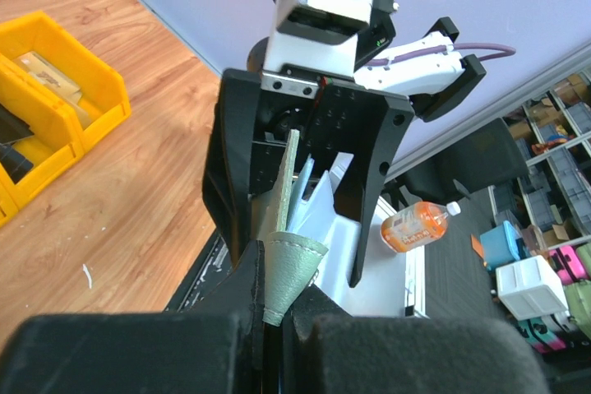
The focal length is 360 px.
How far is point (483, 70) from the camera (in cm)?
43.4
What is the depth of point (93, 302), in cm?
45.2
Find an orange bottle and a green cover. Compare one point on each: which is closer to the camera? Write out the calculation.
Orange bottle: pixel (417, 225), depth ≈ 90.4 cm
Green cover: pixel (589, 318), depth ≈ 323.9 cm
Comparison: 90.4 < 323.9
Answer: orange bottle
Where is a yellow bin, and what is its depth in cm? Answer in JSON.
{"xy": [30, 33], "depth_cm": 50.8}
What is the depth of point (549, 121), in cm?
514.9
